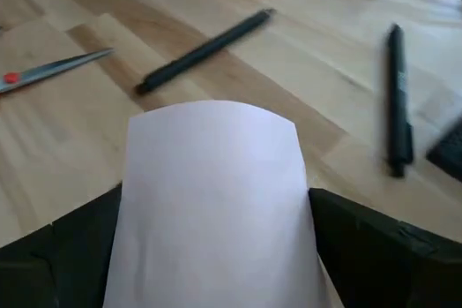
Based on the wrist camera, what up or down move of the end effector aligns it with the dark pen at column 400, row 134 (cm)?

up by 0.4cm

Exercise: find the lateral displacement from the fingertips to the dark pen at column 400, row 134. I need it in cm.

right by 11.5cm

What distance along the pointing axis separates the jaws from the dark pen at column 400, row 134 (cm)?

6.9cm

